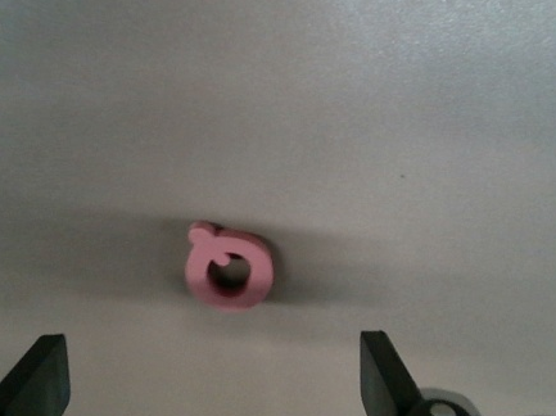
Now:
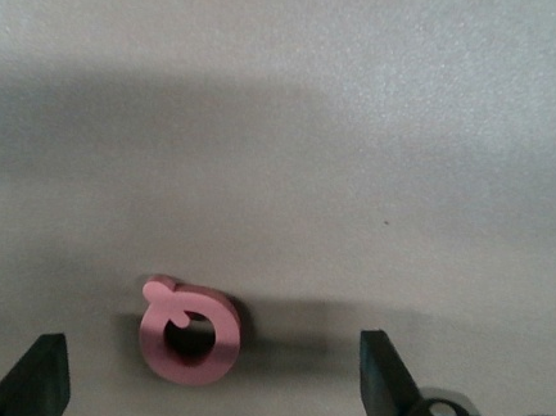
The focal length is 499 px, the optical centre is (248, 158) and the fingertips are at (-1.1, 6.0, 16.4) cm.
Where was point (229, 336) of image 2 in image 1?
[263, 272]
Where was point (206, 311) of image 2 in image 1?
[243, 252]
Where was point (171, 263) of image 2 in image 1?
[204, 199]
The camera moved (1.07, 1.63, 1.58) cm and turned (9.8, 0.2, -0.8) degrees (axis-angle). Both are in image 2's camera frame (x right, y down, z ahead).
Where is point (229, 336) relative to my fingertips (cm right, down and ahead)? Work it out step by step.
Match in image 1: (263, 272)
Lens distortion: small
Without the rotation = (263, 272) rotated by (-9.8, -0.2, 0.8) degrees = (260, 367)
Parallax in x = 260 − 229 = 31 px
Pixels from centre = 260 − 248 = 12 px
Depth = (focal length × move right − pixels from centre × move ahead) ÷ parallax = (499 × 1.07 − 12 × 1.58) ÷ 31 = (533.93 − 18.96) ÷ 31 = 514.97 ÷ 31 = 16.6 cm
Right of the camera = (x − centre x) × depth ÷ focal length = (229 − 248) × 16.6 ÷ 499 = -0.6 cm
Down from the camera = (y − centre y) × depth ÷ focal length = (336 − 158) × 16.6 ÷ 499 = 5.9 cm
From the fingertips = (right, down, depth) − fingertips = (-0.6, 5.9, 16.6) − (-1.1, 6.0, 16.4) = (0.5, -0.1, 0.2) cm
Is that point where the fingertips would close? yes
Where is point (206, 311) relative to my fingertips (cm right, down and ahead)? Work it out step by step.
Match in image 1: (243, 252)
Lens distortion: small
Without the rotation = (243, 252) rotated by (-9.8, -0.2, 0.8) degrees = (239, 344)
Parallax in x = 239 − 206 = 33 px
Pixels from centre = 239 − 248 = -9 px
Depth = (focal length × move right − pixels from centre × move ahead) ÷ parallax = (499 × 1.07 − (-9) × 1.58) ÷ 33 = (533.93 − (-14.22)) ÷ 33 = 548.15 ÷ 33 = 16.6 cm
Right of the camera = (x − centre x) × depth ÷ focal length = (206 − 248) × 16.6 ÷ 499 = -1.4 cm
Down from the camera = (y − centre y) × depth ÷ focal length = (311 − 158) × 16.6 ÷ 499 = 5.1 cm
From the fingertips = (right, down, depth) − fingertips = (-1.4, 5.1, 16.6) − (-1.1, 6.0, 16.4) = (-0.3, -0.9, 0.2) cm
Is that point where the fingertips would close? yes
